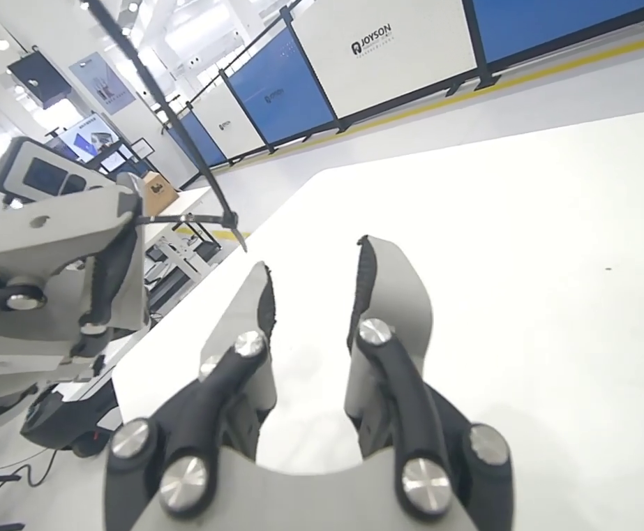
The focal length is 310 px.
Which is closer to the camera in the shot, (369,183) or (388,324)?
(388,324)

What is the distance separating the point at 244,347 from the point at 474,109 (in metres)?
2.522

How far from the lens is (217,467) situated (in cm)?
6.3

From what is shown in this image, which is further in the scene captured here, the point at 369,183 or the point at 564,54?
the point at 564,54

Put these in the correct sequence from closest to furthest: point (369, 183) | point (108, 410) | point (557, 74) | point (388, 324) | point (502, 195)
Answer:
point (388, 324)
point (502, 195)
point (369, 183)
point (108, 410)
point (557, 74)

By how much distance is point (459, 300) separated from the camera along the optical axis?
27.4cm

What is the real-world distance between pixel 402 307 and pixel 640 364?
0.601 ft

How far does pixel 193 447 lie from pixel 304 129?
3.941 metres

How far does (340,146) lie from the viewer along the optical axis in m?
2.941

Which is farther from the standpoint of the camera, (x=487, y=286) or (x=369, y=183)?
(x=369, y=183)

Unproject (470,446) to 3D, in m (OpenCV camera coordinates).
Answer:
(0.033, 0.040, 0.068)

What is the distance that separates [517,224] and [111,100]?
15.192ft

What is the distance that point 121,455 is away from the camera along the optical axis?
67mm

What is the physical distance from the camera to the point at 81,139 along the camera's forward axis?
144.19 inches

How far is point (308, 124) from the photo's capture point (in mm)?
3555

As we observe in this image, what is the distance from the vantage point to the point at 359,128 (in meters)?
3.007

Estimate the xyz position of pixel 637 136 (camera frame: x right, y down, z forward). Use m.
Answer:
(0.305, -0.125, 0.289)

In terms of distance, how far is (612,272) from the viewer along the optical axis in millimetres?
217

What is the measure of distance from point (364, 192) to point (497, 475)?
481mm

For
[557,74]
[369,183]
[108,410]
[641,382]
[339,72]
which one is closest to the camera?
[641,382]

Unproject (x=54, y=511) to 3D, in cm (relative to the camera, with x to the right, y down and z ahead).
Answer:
(-118.0, 108.7, 141.8)

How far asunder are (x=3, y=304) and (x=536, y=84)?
8.452 feet

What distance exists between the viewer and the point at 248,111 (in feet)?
12.763
